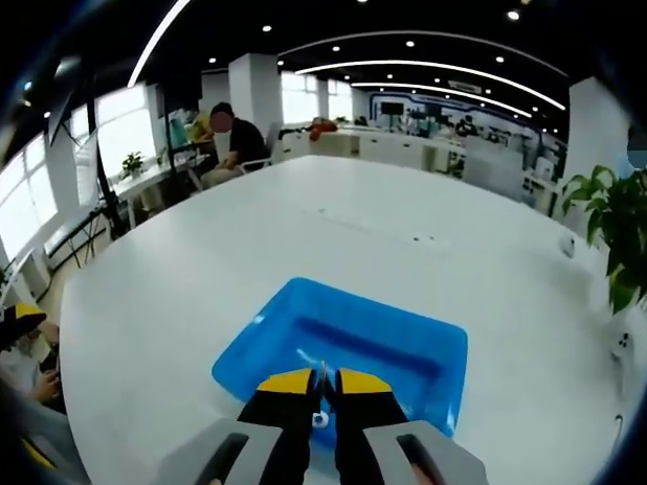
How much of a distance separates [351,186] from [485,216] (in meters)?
0.376

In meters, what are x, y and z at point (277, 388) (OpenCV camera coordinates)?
(-0.018, 0.057, 0.072)

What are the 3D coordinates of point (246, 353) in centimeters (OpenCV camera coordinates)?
(-6.2, 8.8, 15.3)

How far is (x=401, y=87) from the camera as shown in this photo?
476.9 cm

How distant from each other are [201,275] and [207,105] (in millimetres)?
4702

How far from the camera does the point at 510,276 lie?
0.266m

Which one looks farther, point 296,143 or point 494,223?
point 296,143

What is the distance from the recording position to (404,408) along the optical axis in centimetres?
13.6

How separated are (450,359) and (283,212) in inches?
16.09

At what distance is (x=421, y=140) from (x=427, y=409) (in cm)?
276.2

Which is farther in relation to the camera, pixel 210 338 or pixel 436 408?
pixel 210 338

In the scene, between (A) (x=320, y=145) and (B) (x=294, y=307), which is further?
(A) (x=320, y=145)

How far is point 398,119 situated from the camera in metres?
4.541

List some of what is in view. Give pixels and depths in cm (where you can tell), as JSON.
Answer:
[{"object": "container", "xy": [352, 345], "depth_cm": 19.4}, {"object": "potted plant", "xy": [626, 240]}]

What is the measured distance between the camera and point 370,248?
339 millimetres

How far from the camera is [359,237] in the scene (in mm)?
368

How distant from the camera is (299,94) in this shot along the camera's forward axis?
481.1 centimetres

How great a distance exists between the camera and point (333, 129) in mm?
2873
